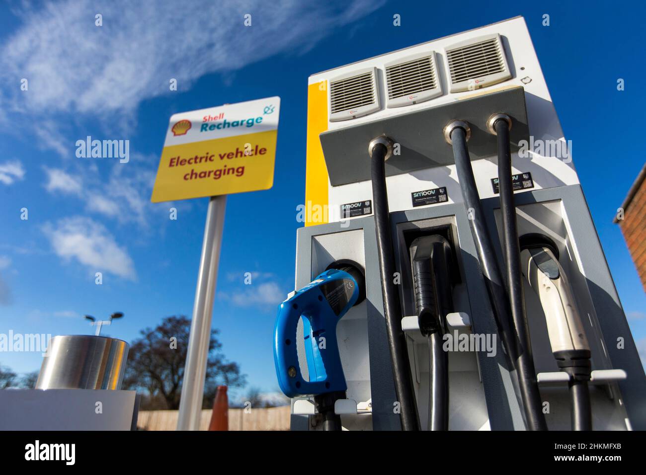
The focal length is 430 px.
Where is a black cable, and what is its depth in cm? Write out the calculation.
Position in the image: (517, 284)
Edges: (499, 118), (535, 429)
Span in pixels = sqrt((535 - 499)**2 + (429 - 118)**2) = 313 px
True span ~ 68.9 cm
Distance = focal length * true span / span in pixels = 430 * 68.9 / 313 = 94.7 cm
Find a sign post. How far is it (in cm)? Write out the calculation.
Position in the image: (213, 174)
Edges: (182, 428), (228, 105)
Span in pixels = sqrt((228 - 182)**2 + (428 - 105)**2) = 326 px
True span ~ 146.4 cm
Distance = focal length * true span / span in pixels = 430 * 146.4 / 326 = 193.1 cm
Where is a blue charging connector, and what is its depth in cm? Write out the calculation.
Position in the image: (315, 333)
Edges: (296, 395), (333, 269)
Span in pixels = sqrt((333 - 296)**2 + (395 - 269)**2) = 131 px
True span ~ 31.4 cm
Distance = focal length * true span / span in pixels = 430 * 31.4 / 131 = 103.1 cm
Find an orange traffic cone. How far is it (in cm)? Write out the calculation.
Position in the image: (220, 410)
Edges: (218, 430), (222, 386)
Span in pixels = sqrt((222 - 218)**2 + (430 - 386)**2) = 44 px
True span ~ 40.5 cm
Distance = focal length * true span / span in pixels = 430 * 40.5 / 44 = 395.8 cm
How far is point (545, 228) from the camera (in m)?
1.146
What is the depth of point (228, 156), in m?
1.932
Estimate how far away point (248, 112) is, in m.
2.052
